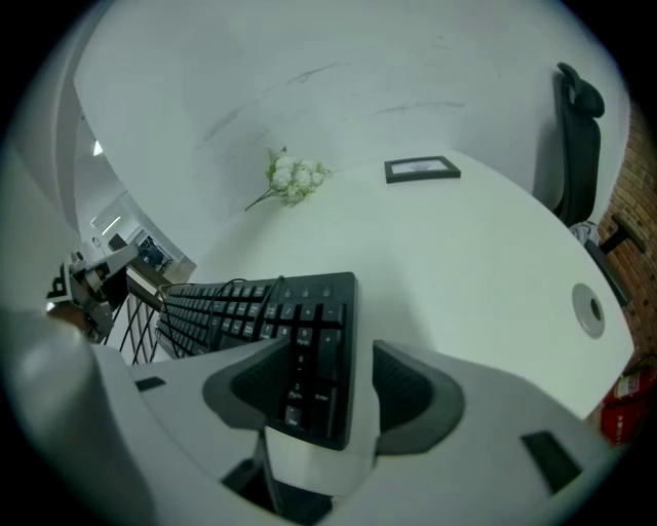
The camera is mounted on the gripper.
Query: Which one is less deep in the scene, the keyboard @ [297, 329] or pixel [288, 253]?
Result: The keyboard @ [297, 329]
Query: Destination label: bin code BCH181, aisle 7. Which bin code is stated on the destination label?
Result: BCH181
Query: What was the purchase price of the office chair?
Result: The photo cannot show that.
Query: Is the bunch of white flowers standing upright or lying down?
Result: The bunch of white flowers is lying down on the table.
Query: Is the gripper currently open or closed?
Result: The gripper is open, with a gap between its fingers.
